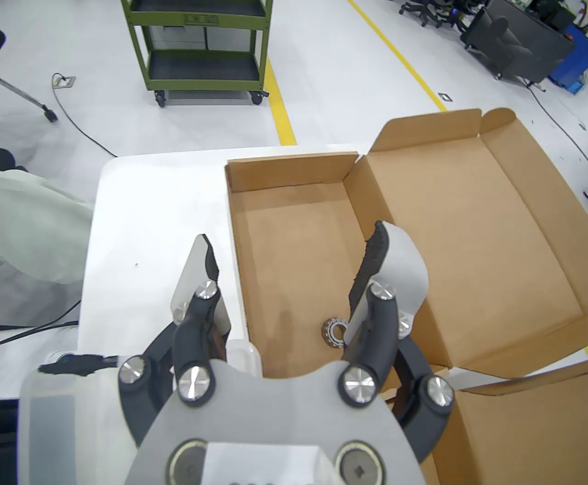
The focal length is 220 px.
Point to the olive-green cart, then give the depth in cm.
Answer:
(208, 47), 133.0 cm

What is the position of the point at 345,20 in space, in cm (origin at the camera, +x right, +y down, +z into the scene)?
(64.7, -233.7, 226.3)

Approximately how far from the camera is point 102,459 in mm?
210

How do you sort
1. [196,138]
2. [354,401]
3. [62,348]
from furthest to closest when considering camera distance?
[196,138]
[62,348]
[354,401]

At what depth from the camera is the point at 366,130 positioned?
4.890 ft

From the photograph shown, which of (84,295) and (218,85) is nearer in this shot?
(84,295)

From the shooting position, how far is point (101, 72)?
133.1cm

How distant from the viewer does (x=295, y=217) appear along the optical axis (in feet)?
1.175

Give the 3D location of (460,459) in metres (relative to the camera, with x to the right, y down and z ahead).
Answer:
(0.190, 0.245, 0.208)

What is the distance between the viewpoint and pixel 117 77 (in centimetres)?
133.0

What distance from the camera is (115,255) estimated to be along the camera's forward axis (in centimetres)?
30.3

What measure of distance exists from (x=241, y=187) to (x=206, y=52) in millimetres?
1513

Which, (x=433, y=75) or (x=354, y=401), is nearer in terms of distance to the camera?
(x=354, y=401)

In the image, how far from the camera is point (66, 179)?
3.223ft

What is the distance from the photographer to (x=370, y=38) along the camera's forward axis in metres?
2.167

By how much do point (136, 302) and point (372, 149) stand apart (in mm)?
402

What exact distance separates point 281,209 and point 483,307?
30.0 centimetres

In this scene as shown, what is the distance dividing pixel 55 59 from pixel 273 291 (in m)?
2.283
